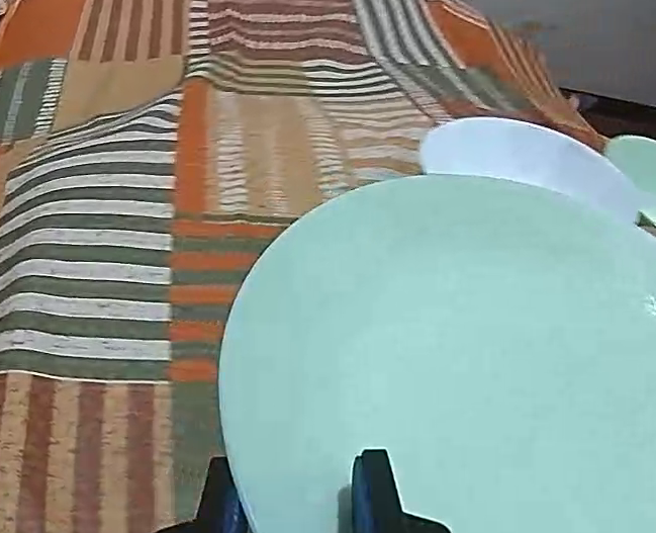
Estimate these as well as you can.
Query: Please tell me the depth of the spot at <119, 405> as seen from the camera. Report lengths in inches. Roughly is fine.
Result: 11 inches
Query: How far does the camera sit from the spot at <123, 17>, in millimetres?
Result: 640 millimetres
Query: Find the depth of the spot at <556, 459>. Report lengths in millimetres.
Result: 142 millimetres
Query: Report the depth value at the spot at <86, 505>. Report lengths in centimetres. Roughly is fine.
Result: 24 centimetres
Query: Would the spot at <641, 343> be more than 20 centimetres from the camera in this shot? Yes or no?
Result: no
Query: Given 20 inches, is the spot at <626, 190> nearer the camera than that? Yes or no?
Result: yes
